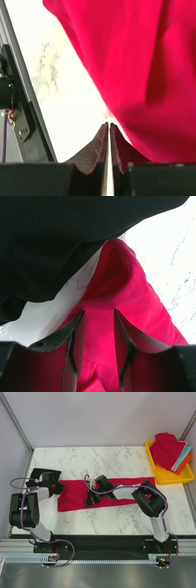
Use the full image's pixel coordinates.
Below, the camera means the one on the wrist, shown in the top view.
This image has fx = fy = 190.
**Question:** In the direction the gripper is pointing, how far off is the crimson hem seen at (x=175, y=82)?
**Answer:** 0.9 cm.

**Question:** Please estimate the fingertips' distance from the rail fittings seen at (x=15, y=116).
**Answer:** 28.9 cm.

**Question:** Which way to the crimson hem seen at (x=175, y=82) from the tool tip, left or right?
**Answer:** Right.

